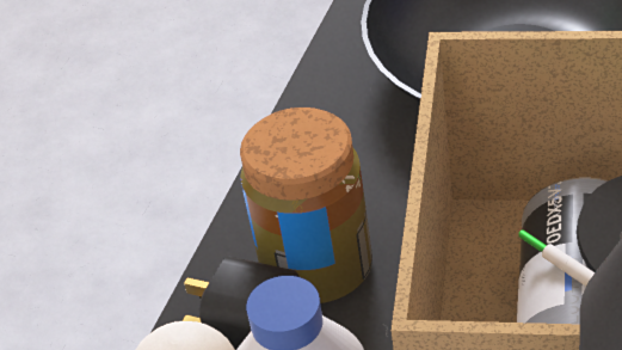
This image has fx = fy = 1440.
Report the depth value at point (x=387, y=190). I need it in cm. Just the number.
83.9
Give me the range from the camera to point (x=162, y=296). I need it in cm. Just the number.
174.6
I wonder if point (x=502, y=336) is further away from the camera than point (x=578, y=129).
no
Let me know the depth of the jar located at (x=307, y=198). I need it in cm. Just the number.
72.8
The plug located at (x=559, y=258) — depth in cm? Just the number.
68.5
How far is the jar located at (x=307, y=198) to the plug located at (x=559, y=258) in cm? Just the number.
13.0
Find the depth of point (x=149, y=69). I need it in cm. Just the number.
206.3
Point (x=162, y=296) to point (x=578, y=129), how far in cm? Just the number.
103.9
